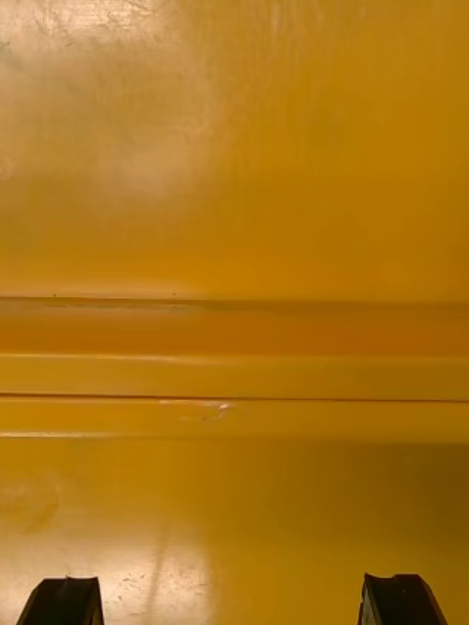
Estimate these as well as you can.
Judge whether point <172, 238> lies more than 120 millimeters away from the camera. yes
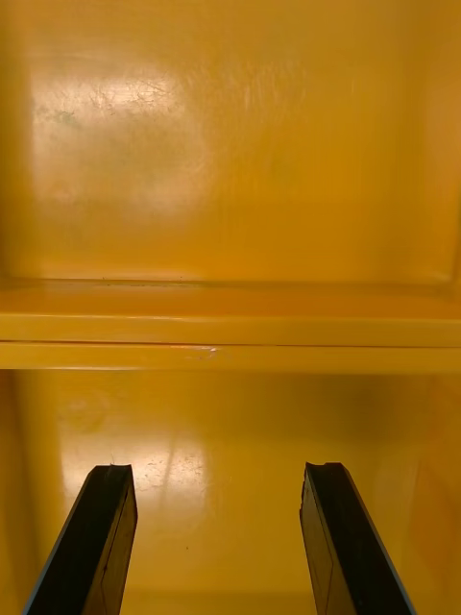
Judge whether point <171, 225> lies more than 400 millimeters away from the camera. no
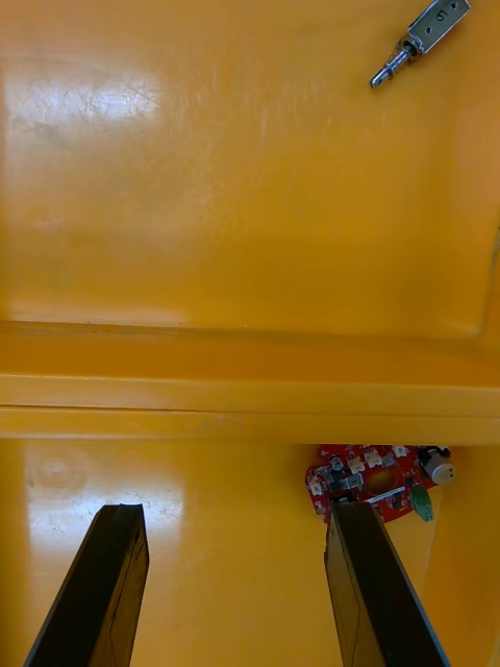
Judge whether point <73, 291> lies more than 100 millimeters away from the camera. yes
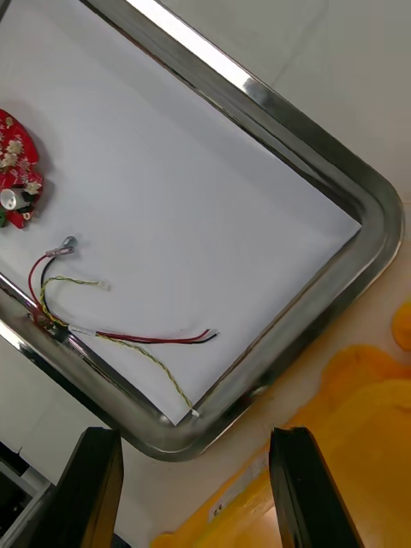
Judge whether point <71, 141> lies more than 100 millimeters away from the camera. yes
